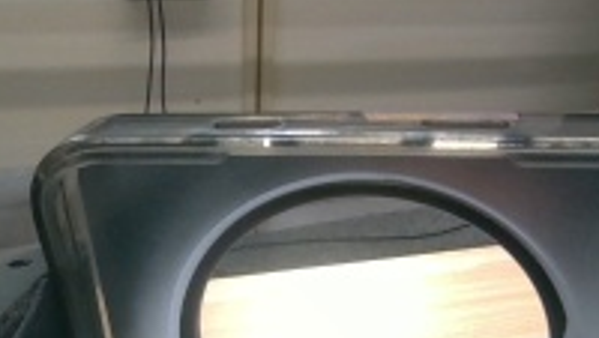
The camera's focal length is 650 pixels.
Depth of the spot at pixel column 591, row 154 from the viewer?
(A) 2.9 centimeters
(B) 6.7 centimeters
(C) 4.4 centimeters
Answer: B
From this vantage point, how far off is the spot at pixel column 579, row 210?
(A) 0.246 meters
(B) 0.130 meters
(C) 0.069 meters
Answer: C
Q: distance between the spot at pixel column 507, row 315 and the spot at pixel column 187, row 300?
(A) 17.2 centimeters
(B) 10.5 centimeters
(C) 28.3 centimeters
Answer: C
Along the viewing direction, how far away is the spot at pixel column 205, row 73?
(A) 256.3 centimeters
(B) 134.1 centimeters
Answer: B
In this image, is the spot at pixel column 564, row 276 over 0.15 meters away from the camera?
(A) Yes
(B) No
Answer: B
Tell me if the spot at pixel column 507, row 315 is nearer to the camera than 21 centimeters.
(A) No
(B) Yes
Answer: A
